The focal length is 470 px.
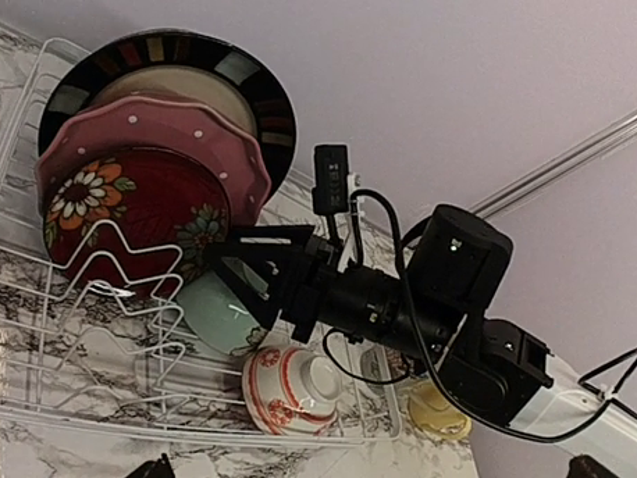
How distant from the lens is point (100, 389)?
353mm

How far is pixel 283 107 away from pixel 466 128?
466 mm

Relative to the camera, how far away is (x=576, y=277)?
77.3 cm

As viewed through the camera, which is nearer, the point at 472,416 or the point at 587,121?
the point at 472,416

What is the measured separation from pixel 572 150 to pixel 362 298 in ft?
2.281

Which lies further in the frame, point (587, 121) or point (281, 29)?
point (587, 121)

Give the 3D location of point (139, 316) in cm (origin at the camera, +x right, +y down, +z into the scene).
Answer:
(-17.1, 7.2, 42.1)

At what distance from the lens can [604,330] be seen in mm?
705

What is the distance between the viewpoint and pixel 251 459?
0.429 m

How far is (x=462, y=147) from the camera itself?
0.784 meters

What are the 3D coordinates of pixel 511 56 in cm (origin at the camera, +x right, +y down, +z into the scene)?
(28.2, -27.6, 62.3)

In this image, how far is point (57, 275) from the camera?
374mm

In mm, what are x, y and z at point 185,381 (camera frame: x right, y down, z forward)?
(-128, 134, 423)

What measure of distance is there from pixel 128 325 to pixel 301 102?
398 millimetres

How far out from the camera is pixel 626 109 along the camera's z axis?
2.429 feet

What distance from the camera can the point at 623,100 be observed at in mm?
720

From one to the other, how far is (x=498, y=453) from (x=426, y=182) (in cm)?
52.0

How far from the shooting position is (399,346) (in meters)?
0.359

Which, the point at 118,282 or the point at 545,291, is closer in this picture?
the point at 118,282

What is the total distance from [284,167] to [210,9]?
9.67 inches

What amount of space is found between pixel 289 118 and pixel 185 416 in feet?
0.925

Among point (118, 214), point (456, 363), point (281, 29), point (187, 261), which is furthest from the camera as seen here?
point (281, 29)

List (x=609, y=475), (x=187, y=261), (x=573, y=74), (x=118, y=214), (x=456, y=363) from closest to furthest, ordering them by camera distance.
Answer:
(x=609, y=475) < (x=456, y=363) < (x=118, y=214) < (x=187, y=261) < (x=573, y=74)
